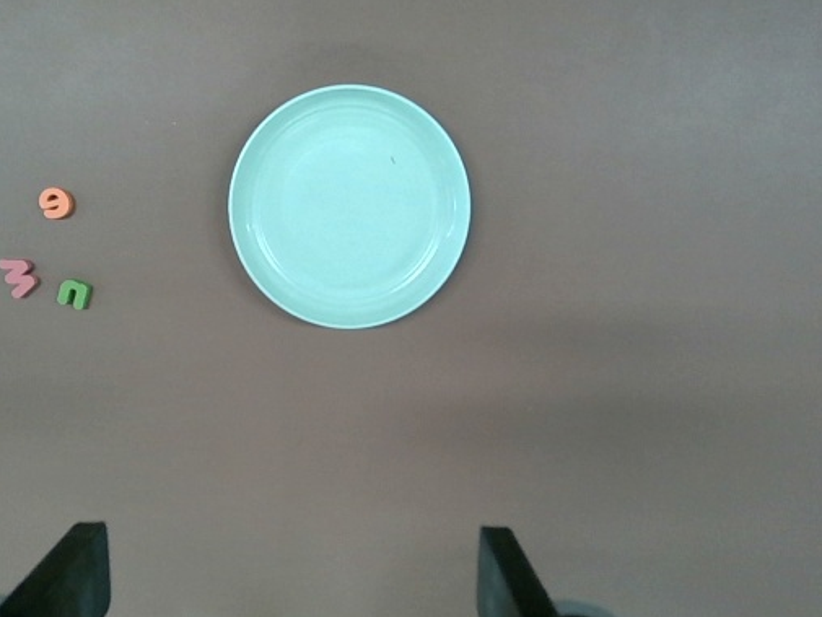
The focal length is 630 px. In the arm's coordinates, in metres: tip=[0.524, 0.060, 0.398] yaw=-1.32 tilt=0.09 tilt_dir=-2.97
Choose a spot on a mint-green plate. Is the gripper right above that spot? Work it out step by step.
Mint-green plate: at (349, 194)
Where the gripper would land: (326, 289)
Gap right in the image ~ 0.020 m
Gap up in the image ~ 0.082 m
Image right, in the arm's axes = (cos(yaw), sin(yaw)) = (cos(-1.32), sin(-1.32)) = (0.248, -0.969)
Image up, in the arm's axes = (-sin(yaw), cos(yaw)) = (0.969, 0.248)
Move = gap right * image right + gap up * image up = 0.020 * (0.248, -0.969) + 0.082 * (0.969, 0.248) = (0.084, 0.001) m
Goal = tip + move = (0.524, 0.060) + (0.084, 0.001) = (0.608, 0.061) m
Distance to move = sqrt(0.084**2 + 0.001**2) = 0.084 m
Lined up (within 0.02 m)? 0.084 >= 0.02, so no
